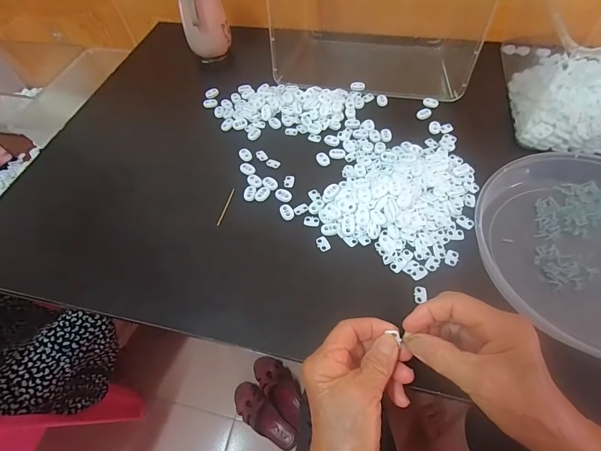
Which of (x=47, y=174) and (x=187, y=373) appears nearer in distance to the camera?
(x=47, y=174)

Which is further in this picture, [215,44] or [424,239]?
[215,44]

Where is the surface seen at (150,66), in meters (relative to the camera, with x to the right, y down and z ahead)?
(-0.316, -0.337, 0.674)

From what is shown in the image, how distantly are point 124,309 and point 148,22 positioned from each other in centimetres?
66.0

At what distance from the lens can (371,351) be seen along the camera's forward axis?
256 mm

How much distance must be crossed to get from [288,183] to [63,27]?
0.78m

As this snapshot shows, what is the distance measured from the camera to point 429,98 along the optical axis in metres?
0.49

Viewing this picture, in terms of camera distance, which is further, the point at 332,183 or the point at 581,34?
the point at 581,34

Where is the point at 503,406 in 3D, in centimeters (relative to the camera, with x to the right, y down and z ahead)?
(13.1, 11.7, 20.6)

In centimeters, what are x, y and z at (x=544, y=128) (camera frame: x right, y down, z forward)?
(31.5, -12.5, 41.2)

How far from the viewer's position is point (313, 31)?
60.5 cm

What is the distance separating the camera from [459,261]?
353 mm

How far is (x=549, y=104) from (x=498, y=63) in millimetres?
156

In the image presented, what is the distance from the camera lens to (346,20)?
614mm

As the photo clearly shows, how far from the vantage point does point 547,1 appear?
0.51 meters

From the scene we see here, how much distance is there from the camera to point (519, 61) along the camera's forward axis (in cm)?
52.8

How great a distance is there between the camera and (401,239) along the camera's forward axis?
36.5 cm

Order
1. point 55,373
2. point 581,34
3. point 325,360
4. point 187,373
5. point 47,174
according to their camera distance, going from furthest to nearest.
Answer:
1. point 187,373
2. point 55,373
3. point 581,34
4. point 47,174
5. point 325,360

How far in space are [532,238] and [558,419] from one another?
217 millimetres

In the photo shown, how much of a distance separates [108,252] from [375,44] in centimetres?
56.5

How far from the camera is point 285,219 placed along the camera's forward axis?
39.2 cm

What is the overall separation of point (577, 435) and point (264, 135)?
0.44 m

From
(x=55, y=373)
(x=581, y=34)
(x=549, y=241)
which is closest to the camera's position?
(x=549, y=241)
